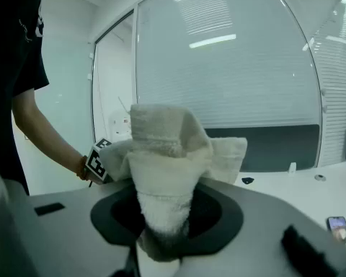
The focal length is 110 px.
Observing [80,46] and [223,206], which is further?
[80,46]

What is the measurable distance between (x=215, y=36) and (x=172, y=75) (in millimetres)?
414

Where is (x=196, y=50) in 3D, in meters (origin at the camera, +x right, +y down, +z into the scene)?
(0.172, -0.596, 0.598)

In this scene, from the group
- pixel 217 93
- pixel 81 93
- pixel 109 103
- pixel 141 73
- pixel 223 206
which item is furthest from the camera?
pixel 109 103

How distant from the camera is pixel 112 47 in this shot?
1.150 m

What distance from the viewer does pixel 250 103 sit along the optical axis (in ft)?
1.696

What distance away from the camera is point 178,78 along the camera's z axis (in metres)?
0.692

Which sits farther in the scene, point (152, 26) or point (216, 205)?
point (152, 26)

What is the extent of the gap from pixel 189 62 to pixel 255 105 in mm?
504

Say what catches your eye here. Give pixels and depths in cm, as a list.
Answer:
- cloth (166, 153): 8.0 cm

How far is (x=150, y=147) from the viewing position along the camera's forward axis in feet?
0.259

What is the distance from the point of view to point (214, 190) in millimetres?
78

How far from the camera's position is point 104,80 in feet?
4.516

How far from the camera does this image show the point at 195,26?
0.554 metres

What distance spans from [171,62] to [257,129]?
2.389 feet

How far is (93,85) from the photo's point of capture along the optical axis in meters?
1.284

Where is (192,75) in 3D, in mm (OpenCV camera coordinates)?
(137, -414, 642)

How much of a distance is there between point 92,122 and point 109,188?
6.022ft
